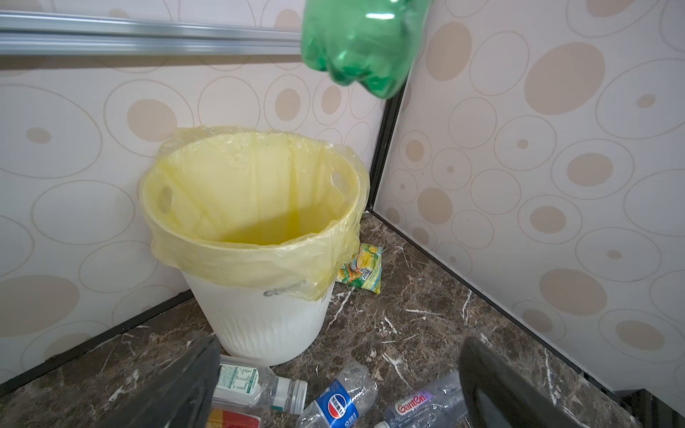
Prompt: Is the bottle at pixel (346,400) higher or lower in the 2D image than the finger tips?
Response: Lower.

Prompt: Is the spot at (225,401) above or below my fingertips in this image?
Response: Below.

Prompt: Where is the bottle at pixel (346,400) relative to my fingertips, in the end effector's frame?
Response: 0.012 m to the right, then 0.292 m down, then 0.135 m forward.

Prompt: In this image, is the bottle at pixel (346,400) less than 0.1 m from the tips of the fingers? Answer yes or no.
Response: No.

